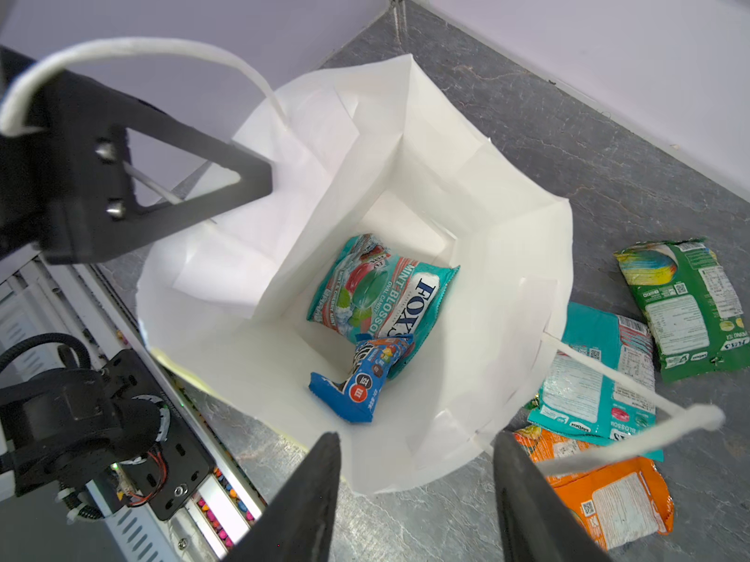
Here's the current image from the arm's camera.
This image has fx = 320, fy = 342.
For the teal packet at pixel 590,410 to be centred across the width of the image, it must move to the left.
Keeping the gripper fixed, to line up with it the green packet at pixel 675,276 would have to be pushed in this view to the left.
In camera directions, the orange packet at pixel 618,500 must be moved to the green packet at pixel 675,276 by 0.113 m right, 0.213 m up and 0.068 m forward.
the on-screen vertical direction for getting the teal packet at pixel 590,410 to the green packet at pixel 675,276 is up
